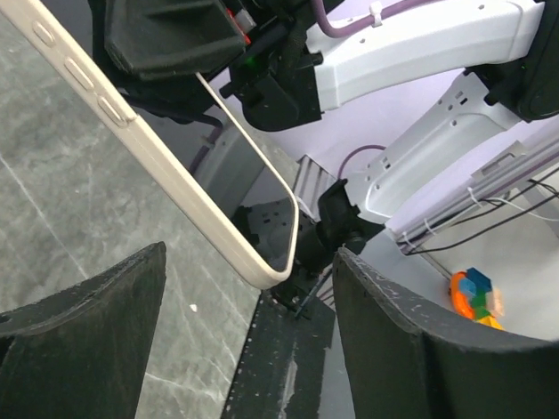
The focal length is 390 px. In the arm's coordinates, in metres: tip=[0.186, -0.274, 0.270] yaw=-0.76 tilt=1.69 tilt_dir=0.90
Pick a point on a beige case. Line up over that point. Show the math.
Beige case: pixel (52, 36)
Spot straight below the gripper: (248, 252)
Offset right in the picture ≈ -0.090 m
Offset up in the picture ≈ 0.019 m
Picture right, in the arm's axes = (cos(yaw), sin(yaw)) = (cos(-0.76), sin(-0.76)) = (0.725, -0.689)
Picture up, in the arm's axes = (-sin(yaw), cos(yaw)) = (0.689, 0.725)
Move = offset right × picture right + offset up × picture up = -0.090 × (0.725, -0.689) + 0.019 × (0.689, 0.725) = (-0.052, 0.076) m
Target = tip + move = (0.186, -0.274) + (-0.052, 0.076) = (0.134, -0.198) m
Distance to move = √((-0.052)² + 0.076²) = 0.092 m
Lined up before the move (within 0.02 m)? 0.092 ≥ 0.02, so no
